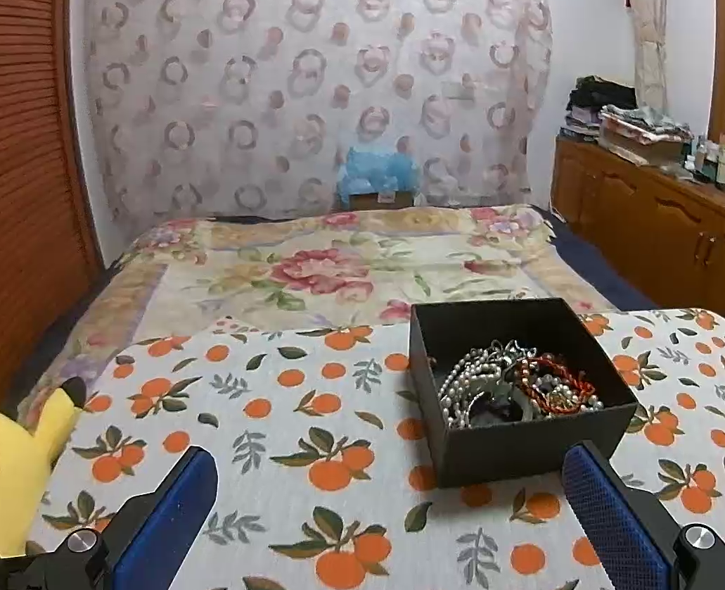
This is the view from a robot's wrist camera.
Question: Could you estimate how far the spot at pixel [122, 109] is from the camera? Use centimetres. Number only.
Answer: 176.5

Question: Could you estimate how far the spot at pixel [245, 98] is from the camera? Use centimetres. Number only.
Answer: 185.7

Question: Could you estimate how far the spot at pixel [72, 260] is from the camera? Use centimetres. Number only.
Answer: 102.8

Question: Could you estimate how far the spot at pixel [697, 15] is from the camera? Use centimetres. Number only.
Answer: 124.3

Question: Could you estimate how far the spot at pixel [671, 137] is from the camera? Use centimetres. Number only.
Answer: 138.7

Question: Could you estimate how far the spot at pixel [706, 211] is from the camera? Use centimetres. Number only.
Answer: 115.2

